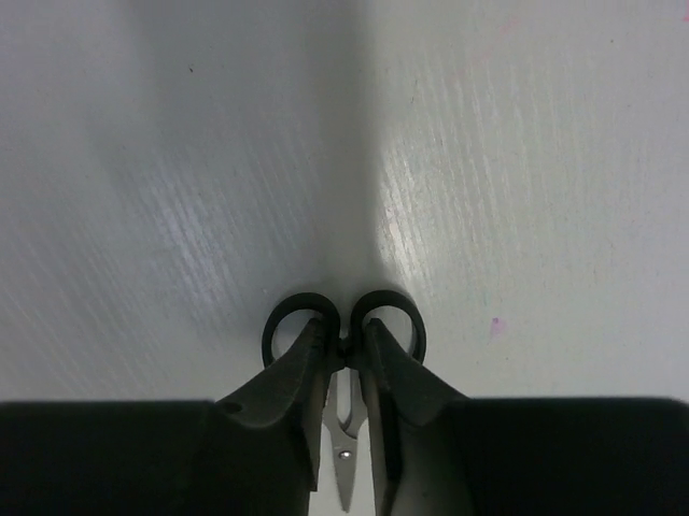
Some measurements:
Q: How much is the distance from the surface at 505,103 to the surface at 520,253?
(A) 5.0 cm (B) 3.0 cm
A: (A) 5.0 cm
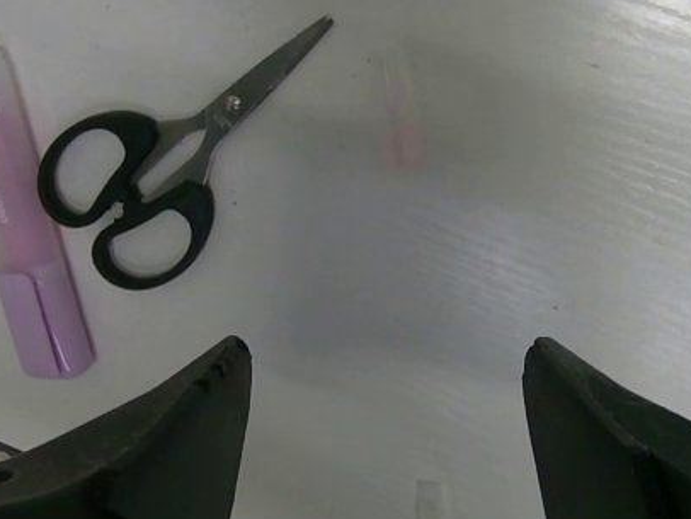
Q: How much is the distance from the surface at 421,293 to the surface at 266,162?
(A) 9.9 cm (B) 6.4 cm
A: (B) 6.4 cm
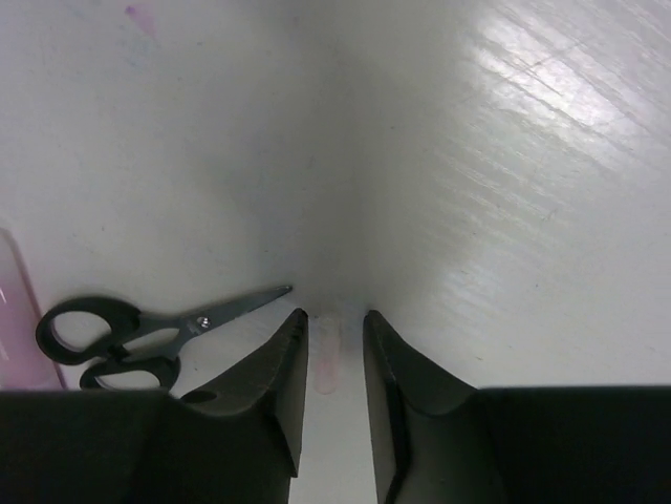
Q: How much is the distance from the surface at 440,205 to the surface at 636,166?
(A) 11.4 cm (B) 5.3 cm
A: (B) 5.3 cm
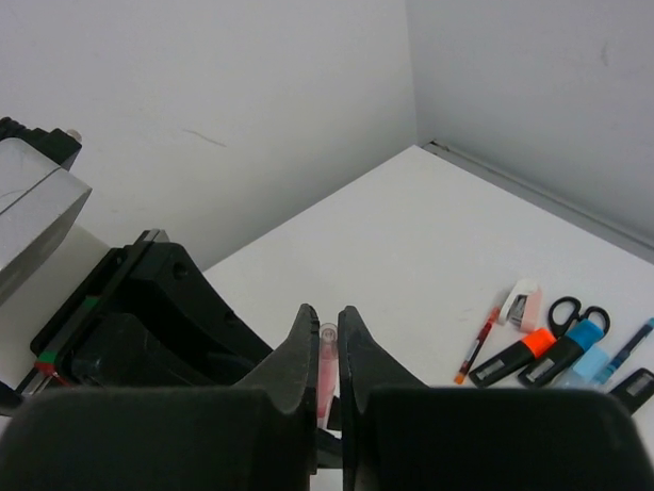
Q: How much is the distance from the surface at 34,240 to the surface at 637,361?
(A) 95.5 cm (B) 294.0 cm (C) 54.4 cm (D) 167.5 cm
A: (C) 54.4 cm
